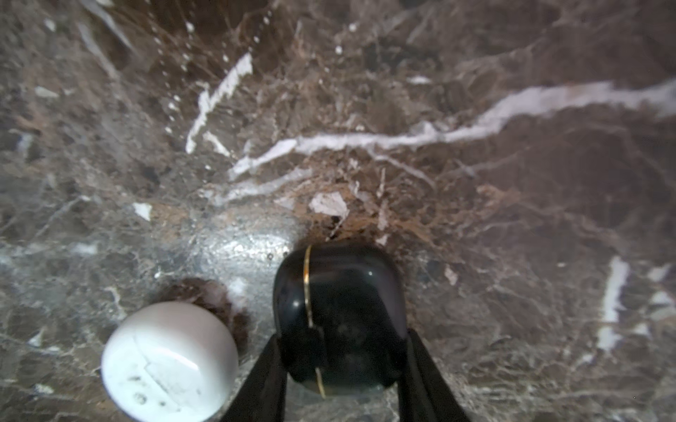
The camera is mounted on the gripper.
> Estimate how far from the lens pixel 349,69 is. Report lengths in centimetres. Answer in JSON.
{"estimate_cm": 7.6}
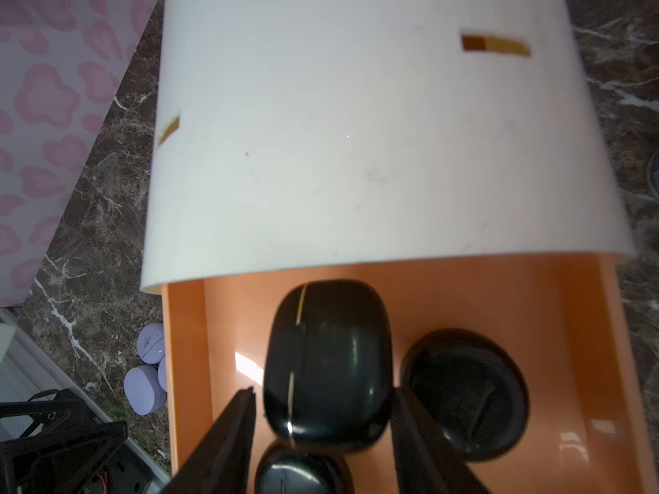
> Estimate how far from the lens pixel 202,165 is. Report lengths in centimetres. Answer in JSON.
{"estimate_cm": 9.0}
